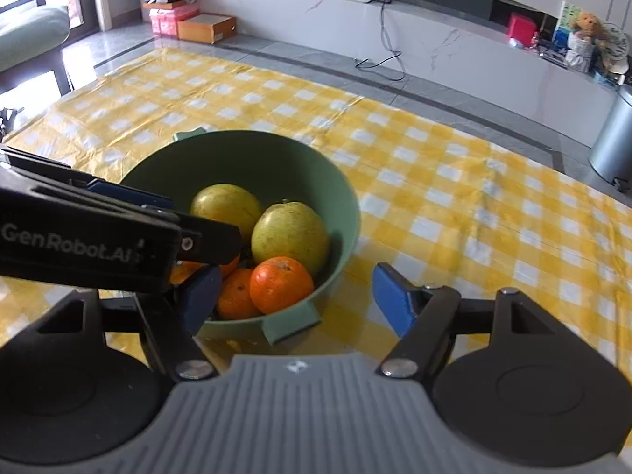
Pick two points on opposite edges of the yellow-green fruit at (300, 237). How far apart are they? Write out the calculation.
True span: about 6.0 cm
Endpoints: (254, 227), (329, 244)
Apparent span = sqrt((329 - 254)^2 + (244 - 227)^2) = 77 px
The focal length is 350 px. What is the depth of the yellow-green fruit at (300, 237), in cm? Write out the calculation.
Distance from the camera = focal length * true span / apparent span = 350 * 6.0 / 77 = 27.3 cm
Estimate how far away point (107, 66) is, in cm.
174.2
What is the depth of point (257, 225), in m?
0.278
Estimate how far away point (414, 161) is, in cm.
43.5
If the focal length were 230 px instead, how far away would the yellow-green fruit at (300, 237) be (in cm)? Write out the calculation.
Distance from the camera = focal length * true span / apparent span = 230 * 6.0 / 77 = 17.9 cm
